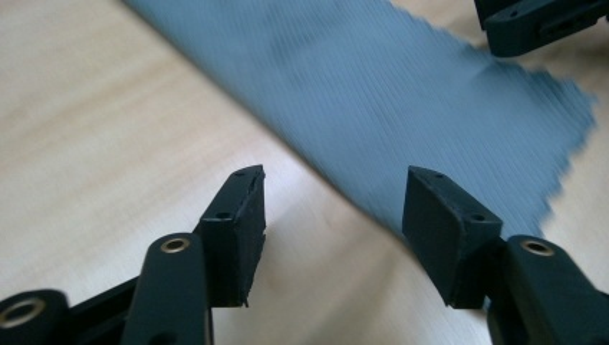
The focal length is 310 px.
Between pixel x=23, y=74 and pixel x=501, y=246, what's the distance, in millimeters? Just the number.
204

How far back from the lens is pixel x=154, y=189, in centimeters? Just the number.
12.0

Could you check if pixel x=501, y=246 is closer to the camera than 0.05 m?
no

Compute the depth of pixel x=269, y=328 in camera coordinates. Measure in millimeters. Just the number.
96

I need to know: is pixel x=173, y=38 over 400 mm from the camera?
no

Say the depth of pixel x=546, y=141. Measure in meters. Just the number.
0.141

